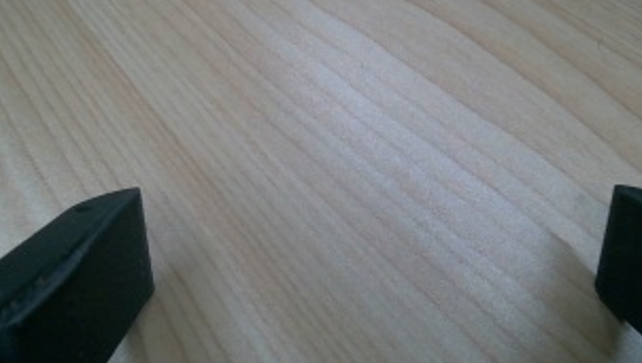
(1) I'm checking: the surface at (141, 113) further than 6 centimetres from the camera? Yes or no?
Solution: yes
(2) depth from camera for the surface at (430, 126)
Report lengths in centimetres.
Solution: around 11.1 centimetres
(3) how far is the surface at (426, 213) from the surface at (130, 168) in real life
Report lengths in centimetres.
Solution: around 6.8 centimetres
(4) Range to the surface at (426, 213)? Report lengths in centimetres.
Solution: around 10.2 centimetres
